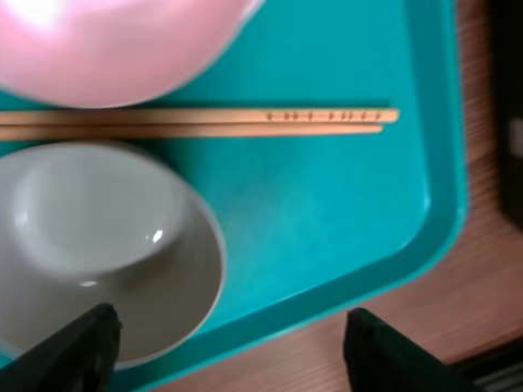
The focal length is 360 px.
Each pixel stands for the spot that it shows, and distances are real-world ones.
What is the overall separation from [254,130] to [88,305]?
0.135 metres

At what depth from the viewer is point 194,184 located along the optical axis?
197 mm

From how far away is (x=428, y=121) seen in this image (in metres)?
0.209

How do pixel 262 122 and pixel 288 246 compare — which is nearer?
pixel 262 122

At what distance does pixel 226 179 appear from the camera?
0.200 meters

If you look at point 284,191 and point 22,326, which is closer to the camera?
point 22,326

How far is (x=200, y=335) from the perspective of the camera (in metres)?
0.244

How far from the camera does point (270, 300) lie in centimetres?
24.6

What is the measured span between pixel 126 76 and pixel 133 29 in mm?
27

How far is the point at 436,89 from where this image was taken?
0.197 meters

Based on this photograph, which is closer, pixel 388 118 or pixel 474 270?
pixel 388 118

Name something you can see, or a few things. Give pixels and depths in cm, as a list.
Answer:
- whitish bowl (80, 251): 19.4 cm

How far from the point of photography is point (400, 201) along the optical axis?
0.235m

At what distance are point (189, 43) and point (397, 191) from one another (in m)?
0.155

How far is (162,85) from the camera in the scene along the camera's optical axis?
13.0cm

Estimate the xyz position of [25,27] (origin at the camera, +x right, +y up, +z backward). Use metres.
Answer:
(-0.098, 0.071, -0.139)

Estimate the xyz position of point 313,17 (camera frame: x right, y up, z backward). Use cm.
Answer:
(2.5, 8.7, -17.5)

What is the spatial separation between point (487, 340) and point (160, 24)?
1.161 ft
